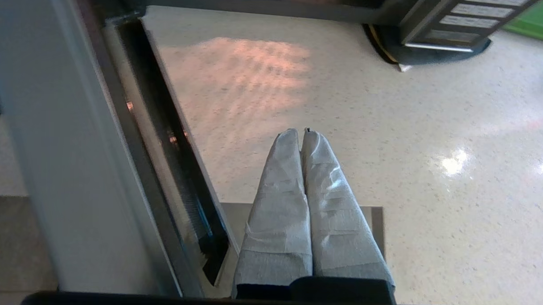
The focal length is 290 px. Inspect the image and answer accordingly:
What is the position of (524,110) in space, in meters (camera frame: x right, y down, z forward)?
(0.368, -0.061, 0.415)

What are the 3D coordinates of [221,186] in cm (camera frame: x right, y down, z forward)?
(-6.3, 4.3, 36.0)

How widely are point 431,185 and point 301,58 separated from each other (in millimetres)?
248

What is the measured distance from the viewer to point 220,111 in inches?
14.79

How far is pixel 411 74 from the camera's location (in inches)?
16.01

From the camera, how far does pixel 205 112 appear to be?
0.374 meters

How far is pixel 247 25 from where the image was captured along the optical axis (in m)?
0.397

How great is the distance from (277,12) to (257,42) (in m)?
0.050

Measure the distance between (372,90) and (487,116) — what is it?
0.565ft

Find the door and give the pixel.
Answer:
(51,150)

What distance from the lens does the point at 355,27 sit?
410mm

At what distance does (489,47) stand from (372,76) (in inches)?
7.43

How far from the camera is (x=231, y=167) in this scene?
36.6cm

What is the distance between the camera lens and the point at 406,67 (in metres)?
0.406

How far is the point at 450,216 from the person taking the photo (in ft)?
1.260
